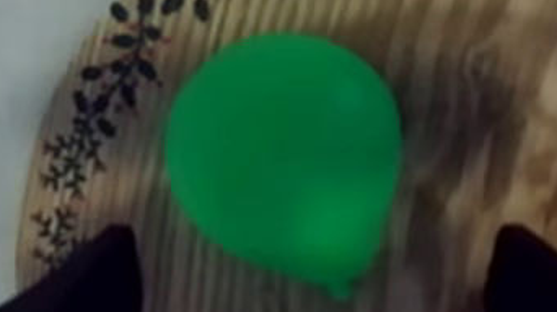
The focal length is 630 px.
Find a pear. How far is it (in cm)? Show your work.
Position in the image: (284, 169)
Opposite edges: (171, 106), (394, 193)
Apparent size = sqrt((394 - 171)^2 + (193 - 106)^2) = 239 px
Actual size ≈ 6.7 cm
Depth = focal length * actual size / apparent size = 630 * 6.7 / 239 = 17.7 cm
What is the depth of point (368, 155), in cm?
16.8
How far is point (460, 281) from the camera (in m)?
0.226
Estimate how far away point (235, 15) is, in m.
0.213
